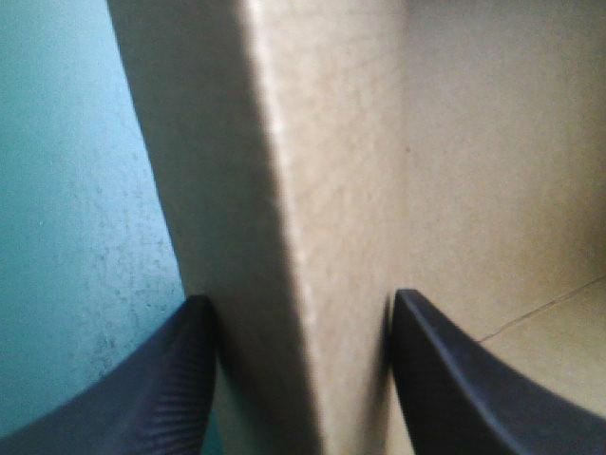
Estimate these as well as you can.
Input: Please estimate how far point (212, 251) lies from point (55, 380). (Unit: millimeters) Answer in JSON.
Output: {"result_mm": 243}
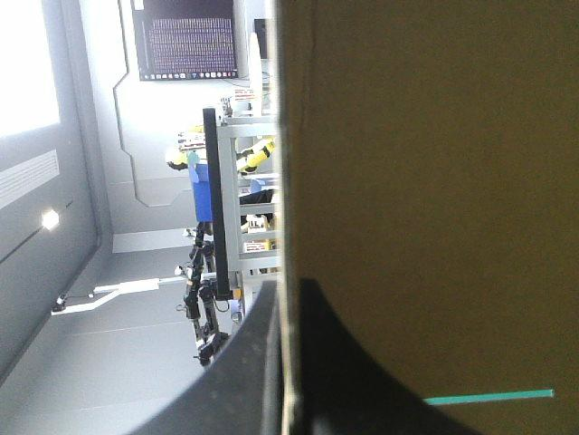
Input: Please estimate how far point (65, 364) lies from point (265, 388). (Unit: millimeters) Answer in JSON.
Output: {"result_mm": 3614}
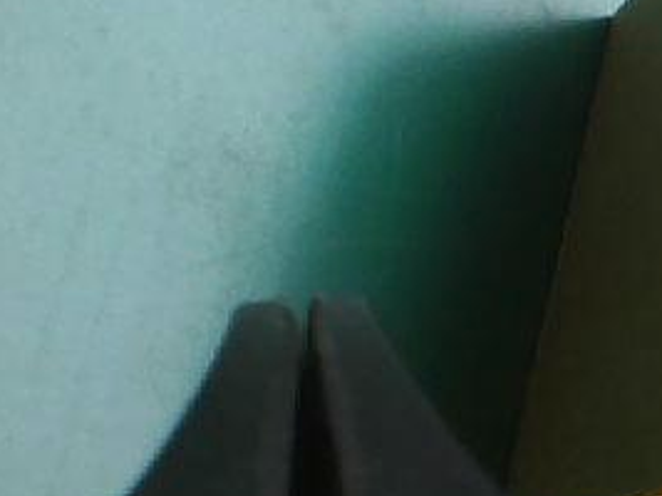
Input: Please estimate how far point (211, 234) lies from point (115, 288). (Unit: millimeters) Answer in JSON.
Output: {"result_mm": 27}
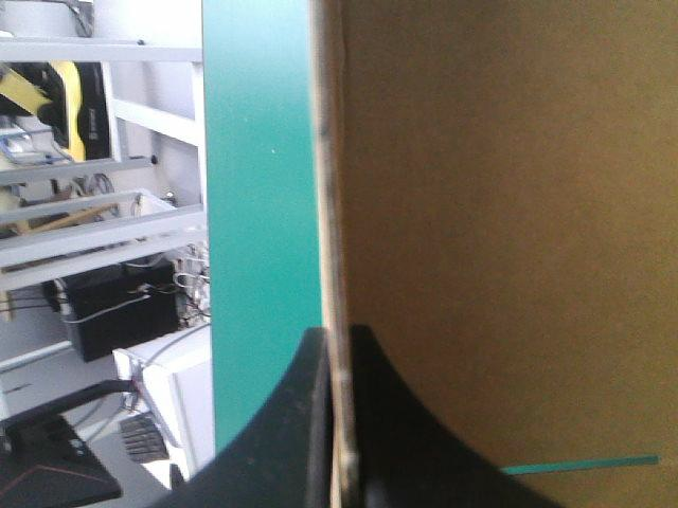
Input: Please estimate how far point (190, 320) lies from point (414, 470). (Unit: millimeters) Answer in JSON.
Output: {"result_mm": 2075}
